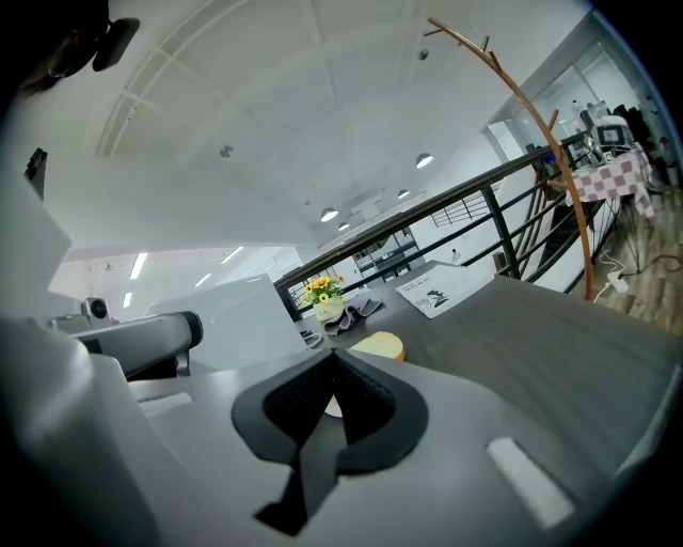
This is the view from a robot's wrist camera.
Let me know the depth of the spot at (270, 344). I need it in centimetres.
31.6 cm

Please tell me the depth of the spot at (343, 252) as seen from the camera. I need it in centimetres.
86.1 cm

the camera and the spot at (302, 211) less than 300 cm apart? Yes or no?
no

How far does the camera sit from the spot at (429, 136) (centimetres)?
345.8 cm

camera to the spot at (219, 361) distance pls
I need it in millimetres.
200 mm

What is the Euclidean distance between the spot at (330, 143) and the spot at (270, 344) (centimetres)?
418.7 cm

